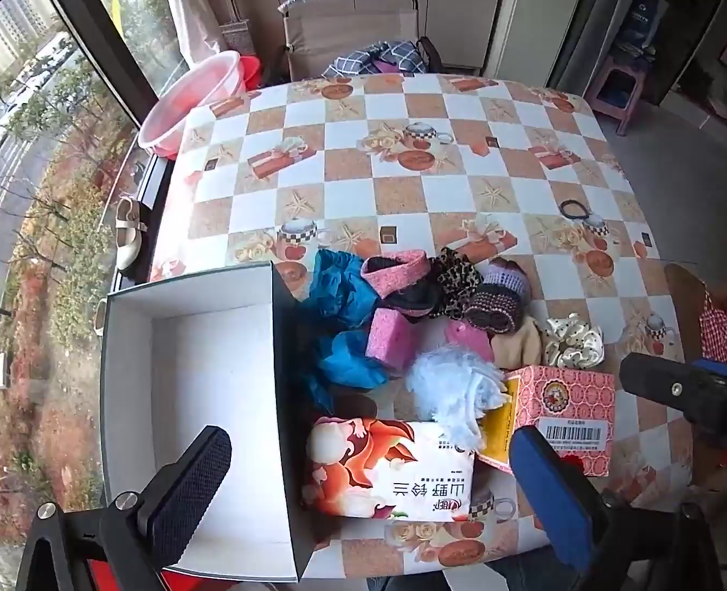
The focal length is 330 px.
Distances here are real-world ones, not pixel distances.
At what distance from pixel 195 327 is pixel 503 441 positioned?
0.359 meters

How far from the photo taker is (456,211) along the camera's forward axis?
1.367ft

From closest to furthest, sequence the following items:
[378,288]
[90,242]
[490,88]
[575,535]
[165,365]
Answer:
1. [575,535]
2. [378,288]
3. [165,365]
4. [490,88]
5. [90,242]

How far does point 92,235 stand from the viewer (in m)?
1.614

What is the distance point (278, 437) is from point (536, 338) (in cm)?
25.8

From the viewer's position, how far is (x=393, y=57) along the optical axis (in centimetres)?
74.0

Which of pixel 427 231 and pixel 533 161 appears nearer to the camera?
pixel 427 231

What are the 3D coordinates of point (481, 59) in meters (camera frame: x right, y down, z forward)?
(0.538, -1.139, 1.214)

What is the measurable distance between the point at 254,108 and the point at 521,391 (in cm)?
58.3

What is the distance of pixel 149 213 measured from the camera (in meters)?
0.894

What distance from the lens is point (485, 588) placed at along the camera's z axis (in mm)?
672

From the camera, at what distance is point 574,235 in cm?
40.1

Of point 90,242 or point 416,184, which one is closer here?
point 416,184

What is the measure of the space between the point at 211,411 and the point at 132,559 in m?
0.331

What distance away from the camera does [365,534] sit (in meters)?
0.285

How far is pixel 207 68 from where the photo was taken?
840 mm

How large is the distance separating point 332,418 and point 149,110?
3.939 ft

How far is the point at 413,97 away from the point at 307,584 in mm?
1232

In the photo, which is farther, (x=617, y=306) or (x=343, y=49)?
(x=343, y=49)

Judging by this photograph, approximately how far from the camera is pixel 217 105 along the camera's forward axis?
0.513 metres

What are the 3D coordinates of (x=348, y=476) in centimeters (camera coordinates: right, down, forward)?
(-1.4, 15.3, 25.4)

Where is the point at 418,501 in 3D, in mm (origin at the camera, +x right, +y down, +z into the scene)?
(48, 175, 243)

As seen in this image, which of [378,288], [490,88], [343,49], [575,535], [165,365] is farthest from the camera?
[343,49]
